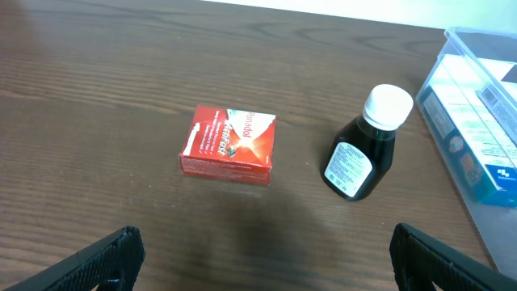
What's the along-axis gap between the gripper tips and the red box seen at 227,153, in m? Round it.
Something like 0.14m.
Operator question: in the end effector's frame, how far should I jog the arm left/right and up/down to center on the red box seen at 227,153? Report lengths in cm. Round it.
Go 3cm left and 4cm down.
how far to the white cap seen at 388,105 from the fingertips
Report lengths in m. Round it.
Approximately 0.14m.
